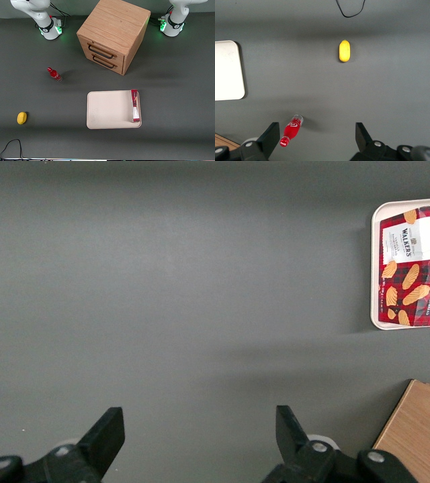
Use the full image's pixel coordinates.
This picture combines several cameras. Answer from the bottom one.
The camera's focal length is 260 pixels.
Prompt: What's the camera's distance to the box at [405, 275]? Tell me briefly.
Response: About 49.2 cm.

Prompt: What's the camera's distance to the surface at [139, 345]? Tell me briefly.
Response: About 57.4 cm.

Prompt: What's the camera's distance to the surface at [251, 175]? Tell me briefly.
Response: About 52.4 cm.

